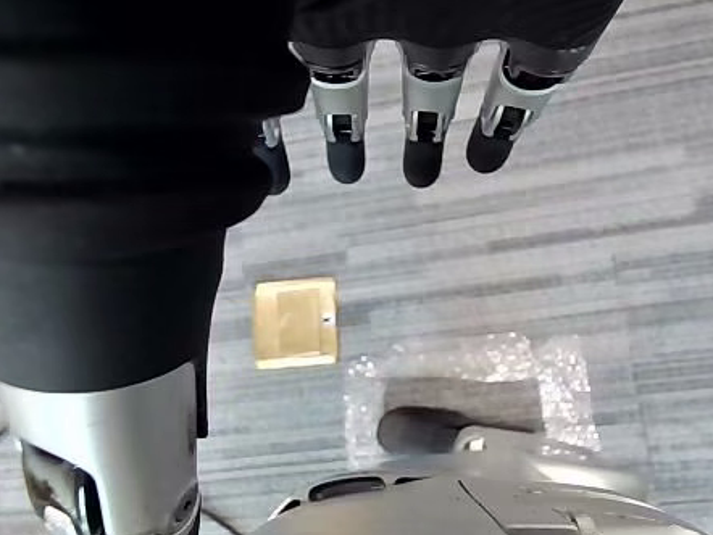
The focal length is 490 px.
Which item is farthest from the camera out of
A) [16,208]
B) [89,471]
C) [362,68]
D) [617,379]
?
[617,379]

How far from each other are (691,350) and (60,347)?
66.0cm

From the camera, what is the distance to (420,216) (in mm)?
643

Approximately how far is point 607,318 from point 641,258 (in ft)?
0.273

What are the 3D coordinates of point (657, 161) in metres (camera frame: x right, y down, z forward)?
(0.370, -0.129, 0.604)

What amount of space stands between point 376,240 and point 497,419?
270 millimetres

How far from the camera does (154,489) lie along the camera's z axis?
0.251ft

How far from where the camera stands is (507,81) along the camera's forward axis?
0.462 ft

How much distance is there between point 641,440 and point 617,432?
27 mm

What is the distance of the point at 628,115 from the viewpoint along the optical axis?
620 mm

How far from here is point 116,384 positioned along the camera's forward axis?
0.212 ft

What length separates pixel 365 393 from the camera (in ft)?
1.974

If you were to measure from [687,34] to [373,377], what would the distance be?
1.930ft

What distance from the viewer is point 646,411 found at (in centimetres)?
55.3

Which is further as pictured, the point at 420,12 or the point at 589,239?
the point at 589,239

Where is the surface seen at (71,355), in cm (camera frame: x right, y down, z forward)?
(-3.6, 1.1, 6.1)

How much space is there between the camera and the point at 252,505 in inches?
23.62

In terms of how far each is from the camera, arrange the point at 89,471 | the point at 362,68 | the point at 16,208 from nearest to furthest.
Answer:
1. the point at 16,208
2. the point at 89,471
3. the point at 362,68

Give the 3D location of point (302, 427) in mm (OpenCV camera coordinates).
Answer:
(-68, 204, 609)

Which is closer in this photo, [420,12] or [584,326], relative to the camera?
[420,12]

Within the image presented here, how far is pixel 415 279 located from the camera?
2.055ft

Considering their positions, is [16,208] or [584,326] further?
[584,326]
